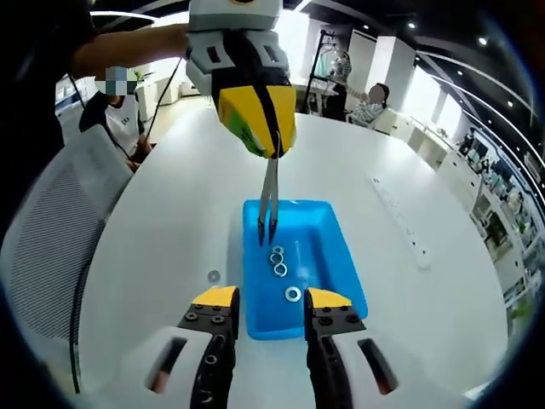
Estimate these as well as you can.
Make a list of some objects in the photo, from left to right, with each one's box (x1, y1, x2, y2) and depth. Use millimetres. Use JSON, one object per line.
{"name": "white cabinet", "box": [136, 80, 157, 122], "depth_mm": 1998}
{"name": "white cabinet", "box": [156, 77, 181, 106], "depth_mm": 2908}
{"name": "white cabinet", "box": [180, 79, 200, 96], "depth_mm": 3274}
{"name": "metal washer", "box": [208, 270, 221, 282], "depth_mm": 205}
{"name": "blue plastic tray", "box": [243, 200, 368, 340], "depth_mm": 245}
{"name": "metal washer", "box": [269, 252, 284, 265], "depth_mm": 234}
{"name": "metal washer", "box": [273, 263, 288, 278], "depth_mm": 223}
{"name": "white power strip", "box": [371, 177, 431, 270], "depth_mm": 275}
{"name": "white cabinet", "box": [373, 108, 398, 135], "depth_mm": 2805}
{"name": "white cabinet", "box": [390, 115, 427, 153], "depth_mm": 2212}

